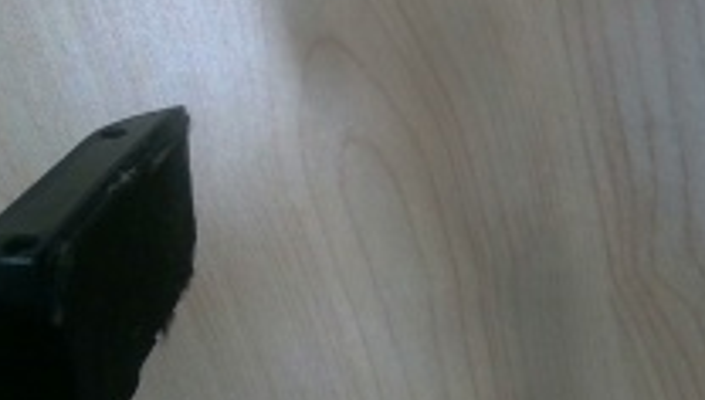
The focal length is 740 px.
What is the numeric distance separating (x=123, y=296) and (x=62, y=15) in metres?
0.09

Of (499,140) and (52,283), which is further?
(499,140)

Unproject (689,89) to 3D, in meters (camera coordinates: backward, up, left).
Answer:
(-0.146, 0.023, -0.069)

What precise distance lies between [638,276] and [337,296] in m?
0.07

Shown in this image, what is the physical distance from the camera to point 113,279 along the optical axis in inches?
3.12

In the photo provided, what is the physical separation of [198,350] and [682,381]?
111 mm

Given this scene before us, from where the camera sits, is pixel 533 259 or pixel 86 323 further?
pixel 533 259

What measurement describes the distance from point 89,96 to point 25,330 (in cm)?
9.2

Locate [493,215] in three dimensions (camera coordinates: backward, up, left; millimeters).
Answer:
(-158, -3, -30)

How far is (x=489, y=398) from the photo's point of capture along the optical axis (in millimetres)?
174

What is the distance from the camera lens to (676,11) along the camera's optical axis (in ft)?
0.46

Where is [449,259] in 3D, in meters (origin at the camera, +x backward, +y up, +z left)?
(-0.162, -0.013, -0.021)

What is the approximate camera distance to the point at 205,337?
17.1cm

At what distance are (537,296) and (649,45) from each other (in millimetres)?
60

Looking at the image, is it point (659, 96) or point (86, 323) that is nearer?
point (86, 323)

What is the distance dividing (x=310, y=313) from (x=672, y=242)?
0.08 m

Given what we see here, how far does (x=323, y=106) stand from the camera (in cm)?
15.1

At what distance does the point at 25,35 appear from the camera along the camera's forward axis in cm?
14.8

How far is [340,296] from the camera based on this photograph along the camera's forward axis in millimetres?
166

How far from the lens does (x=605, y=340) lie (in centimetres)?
16.8

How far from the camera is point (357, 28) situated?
0.14 m
